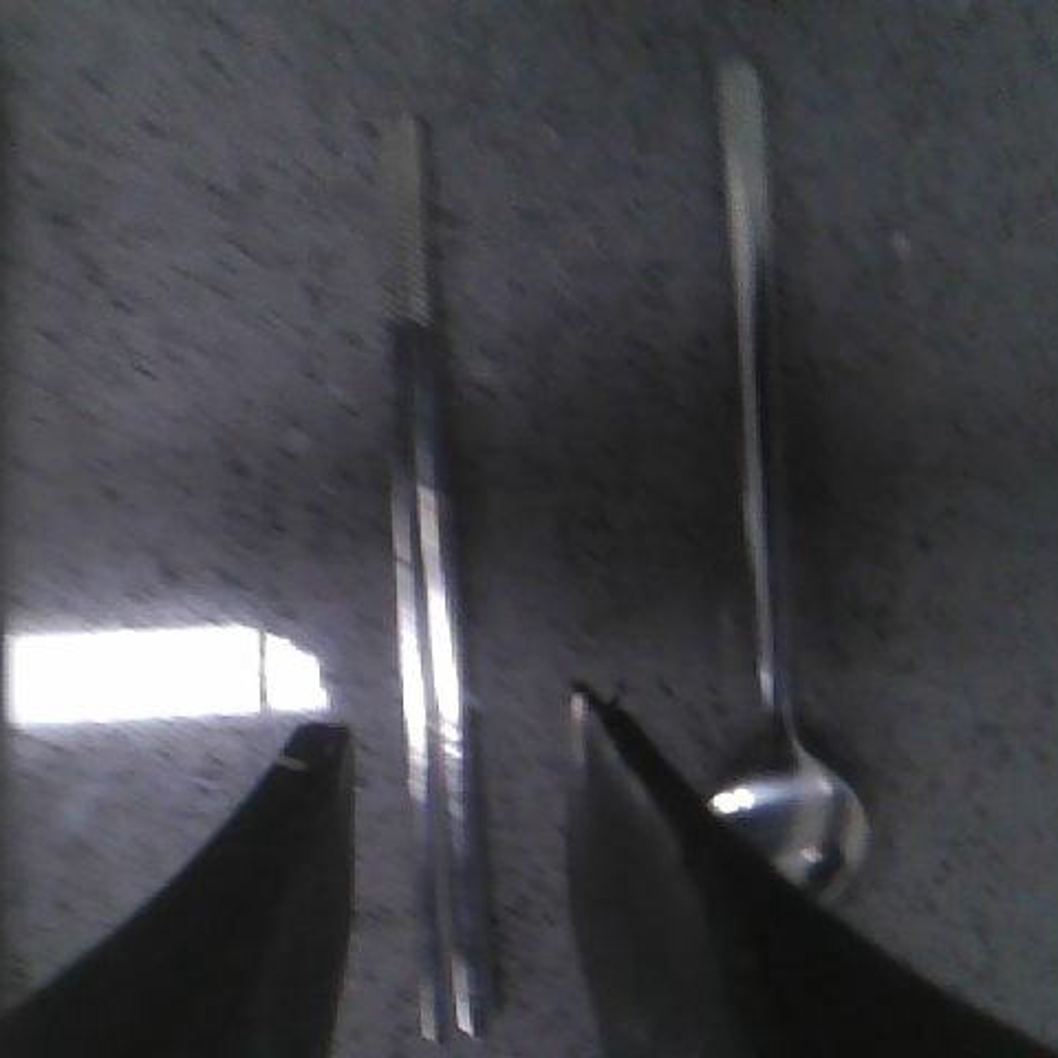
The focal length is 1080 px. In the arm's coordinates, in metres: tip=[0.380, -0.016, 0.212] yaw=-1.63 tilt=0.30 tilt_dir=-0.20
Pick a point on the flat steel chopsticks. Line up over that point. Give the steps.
Flat steel chopsticks: at (426, 664)
Spot straight below the gripper: (447, 635)
Offset right in the image ≈ -0.004 m
Offset up in the image ≈ -0.006 m
Image right, in the arm's axes = (cos(yaw), sin(yaw)) = (cos(-1.63), sin(-1.63)) = (-0.059, -0.998)
Image up, in the arm's axes = (-sin(yaw), cos(yaw)) = (0.998, -0.059)
Move = offset right × image right + offset up × image up = -0.004 × (-0.059, -0.998) + (-0.006) × (0.998, -0.059) = (-0.006, 0.004) m
Target = tip + move = (0.380, -0.016) + (-0.006, 0.004) = (0.374, -0.012) m
Length of the move = √((-0.006)² + 0.004²) = 0.007 m
Lined up already (within 0.02 m)? 0.007 < 0.02, so yes
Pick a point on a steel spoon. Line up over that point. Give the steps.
Steel spoon: at (765, 508)
Spot straight below the gripper: (447, 635)
Offset right in the image ≈ 0.064 m
Offset up in the image ≈ 0.023 m
Image right, in the arm's axes = (cos(yaw), sin(yaw)) = (cos(-1.63), sin(-1.63)) = (-0.059, -0.998)
Image up, in the arm's axes = (-sin(yaw), cos(yaw)) = (0.998, -0.059)
Move = offset right × image right + offset up × image up = 0.064 × (-0.059, -0.998) + 0.023 × (0.998, -0.059) = (0.019, -0.065) m
Target = tip + move = (0.380, -0.016) + (0.019, -0.065) = (0.399, -0.081) m
Length of the move = √(0.019² + (-0.065)²) = 0.068 m
Lined up already (within 0.02 m)? 0.068 ≥ 0.02, so no
